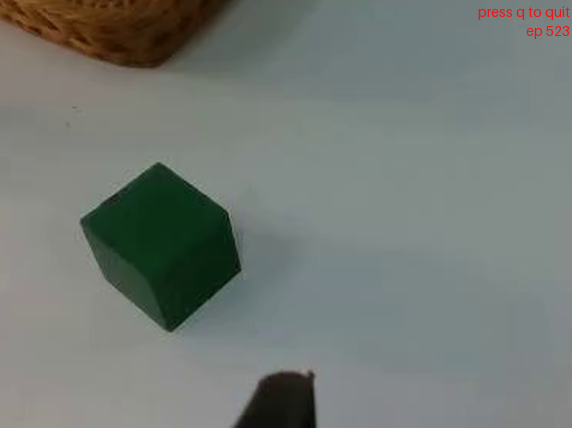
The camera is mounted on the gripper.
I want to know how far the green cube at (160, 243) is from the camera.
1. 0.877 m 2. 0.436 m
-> 2. 0.436 m
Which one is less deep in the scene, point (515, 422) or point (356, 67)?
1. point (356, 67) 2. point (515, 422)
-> 2. point (515, 422)
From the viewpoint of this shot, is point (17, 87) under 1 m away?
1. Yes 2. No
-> 1. Yes
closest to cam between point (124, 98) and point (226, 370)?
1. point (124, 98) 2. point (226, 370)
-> 2. point (226, 370)
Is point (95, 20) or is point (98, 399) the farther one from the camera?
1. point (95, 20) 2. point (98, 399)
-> 1. point (95, 20)
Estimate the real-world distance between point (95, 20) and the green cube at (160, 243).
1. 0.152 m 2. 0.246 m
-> 1. 0.152 m
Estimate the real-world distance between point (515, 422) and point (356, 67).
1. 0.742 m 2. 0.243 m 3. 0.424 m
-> 2. 0.243 m
